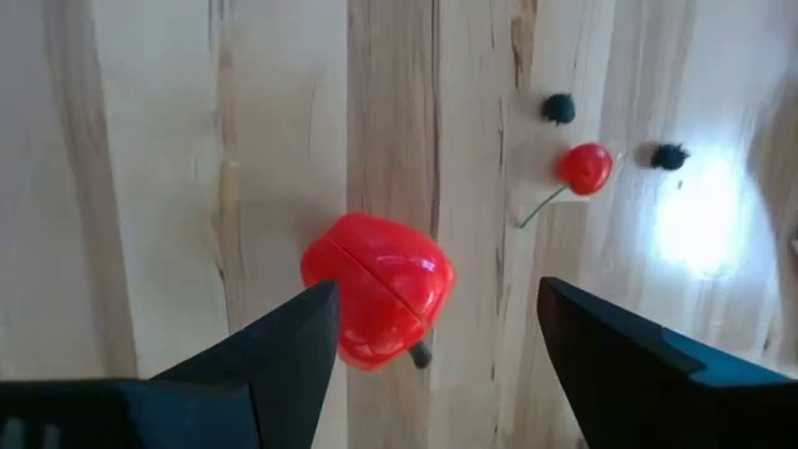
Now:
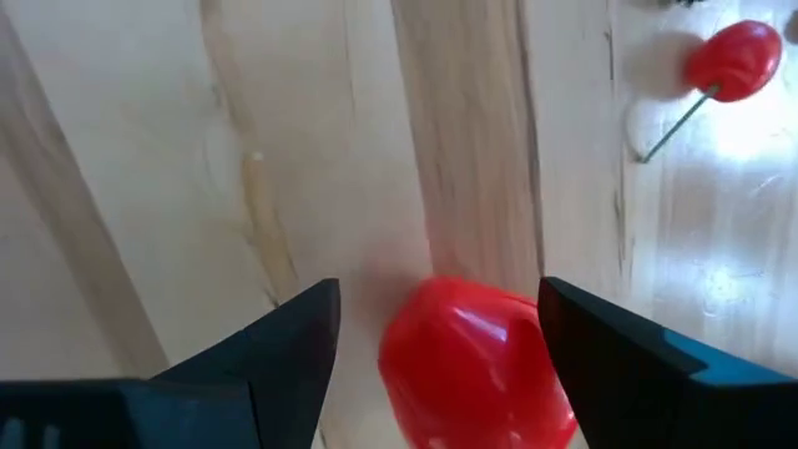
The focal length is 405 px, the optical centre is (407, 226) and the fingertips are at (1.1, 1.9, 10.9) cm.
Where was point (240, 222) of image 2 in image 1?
[210, 210]
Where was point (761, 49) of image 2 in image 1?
[599, 165]
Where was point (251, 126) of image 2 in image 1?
[235, 142]
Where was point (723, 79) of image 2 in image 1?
[575, 179]
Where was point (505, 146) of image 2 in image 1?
[415, 194]
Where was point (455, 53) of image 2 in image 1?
[387, 122]
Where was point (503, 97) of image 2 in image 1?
[417, 159]
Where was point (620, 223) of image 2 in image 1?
[499, 272]
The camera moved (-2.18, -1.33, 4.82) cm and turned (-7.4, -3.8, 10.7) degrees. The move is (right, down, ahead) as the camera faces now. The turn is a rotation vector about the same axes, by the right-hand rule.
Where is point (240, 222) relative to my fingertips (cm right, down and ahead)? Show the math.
Same point in image 1: (210, 210)
Lens distortion: small
Corrected for the turn = (210, 210) rotated by (7.4, 3.8, -10.7) degrees = (236, 192)
Parallax in y = 192 - 222 = -30 px
Pixels from centre = 192 - 226 = -34 px
Depth = (focal length · move down - pixels from centre · move ahead) / parallax = (405 · (-1.33) - (-34) · 4.82) / (-30) = (-538.65 - (-163.88)) / (-30) = -374.77 / (-30) = 12.5 cm
Right of the camera = (x - centre x) · depth / focal length = (240 - 407) · 12.5 / 405 = -5.2 cm
Down from the camera = (y - centre y) · depth / focal length = (222 - 226) · 12.5 / 405 = -0.1 cm
Offset = (right, down, depth) - fingertips = (-5.2, -0.1, 12.5) - (1.1, 1.9, 10.9) = (-6.3, -2.0, 1.6) cm
Is that point where the fingertips would close? no
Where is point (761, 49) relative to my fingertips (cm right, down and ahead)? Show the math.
Same point in image 1: (599, 165)
Lens distortion: small
Corrected for the turn = (599, 165) rotated by (7.4, 3.8, -10.7) degrees = (619, 67)
Parallax in x = 619 - 761 = -142 px
Pixels from centre = 619 - 407 = 212 px
Depth = (focal length · move right - pixels from centre · move ahead) / parallax = (405 · (-2.18) - 212 · 4.82) / (-142) = (-882.9 - 1021.84) / (-142) = -1904.74 / (-142) = 13.4 cm
Right of the camera = (x - centre x) · depth / focal length = (761 - 407) · 13.4 / 405 = 11.7 cm
Down from the camera = (y - centre y) · depth / focal length = (49 - 226) · 13.4 / 405 = -5.9 cm
Offset = (right, down, depth) - fingertips = (11.7, -5.9, 13.4) - (1.1, 1.9, 10.9) = (10.6, -7.8, 2.5) cm
Is that point where the fingertips would close? no
